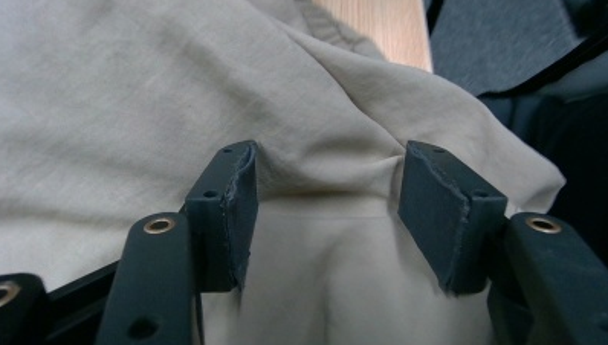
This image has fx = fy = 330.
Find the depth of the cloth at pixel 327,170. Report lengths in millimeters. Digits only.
106
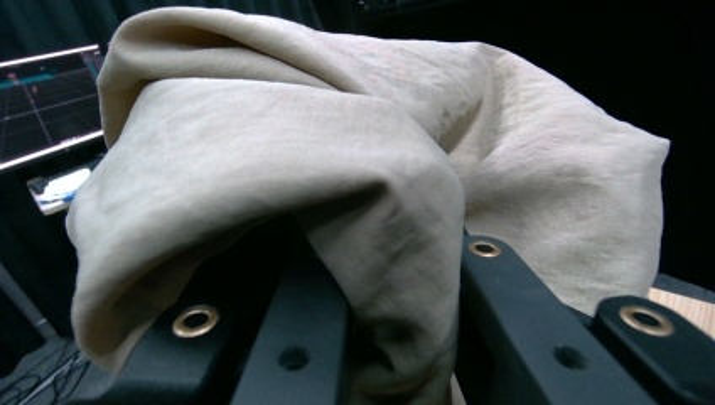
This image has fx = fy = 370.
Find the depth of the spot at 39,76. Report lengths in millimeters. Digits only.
1528
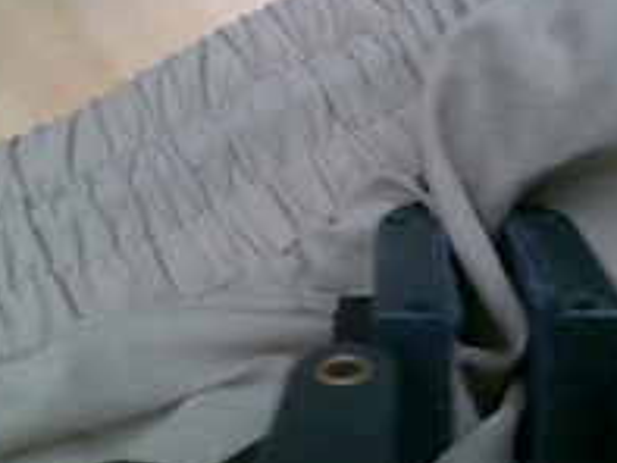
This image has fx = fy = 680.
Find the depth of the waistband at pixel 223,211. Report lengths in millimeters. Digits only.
117
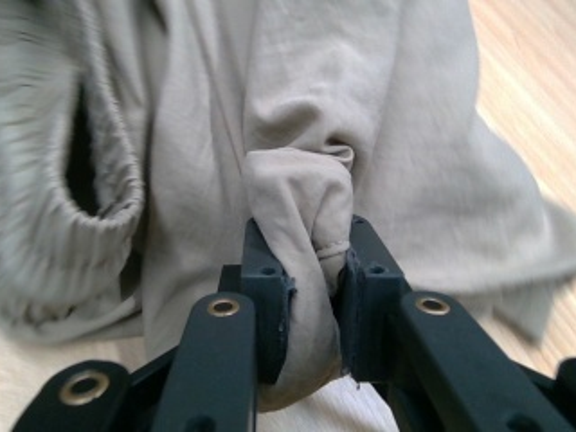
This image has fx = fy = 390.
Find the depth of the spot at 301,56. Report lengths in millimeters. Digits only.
97
